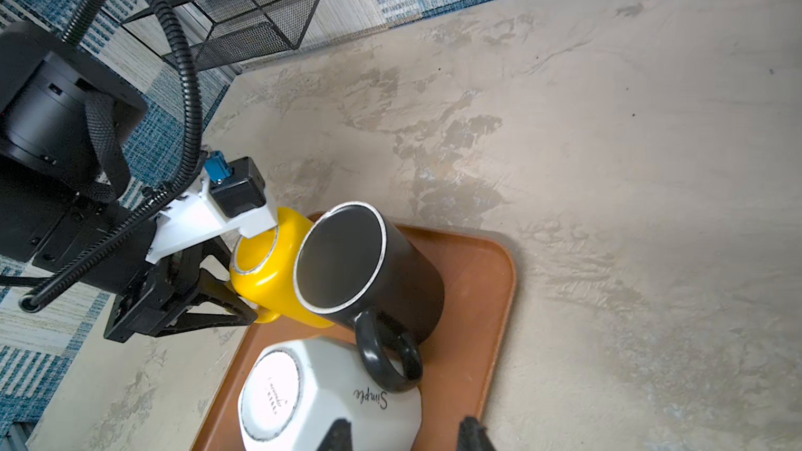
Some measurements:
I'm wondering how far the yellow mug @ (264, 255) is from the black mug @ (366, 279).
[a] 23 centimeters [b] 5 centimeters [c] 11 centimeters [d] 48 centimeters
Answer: c
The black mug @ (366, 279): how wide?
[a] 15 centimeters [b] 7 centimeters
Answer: b
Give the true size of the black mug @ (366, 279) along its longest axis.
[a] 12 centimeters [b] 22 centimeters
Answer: a
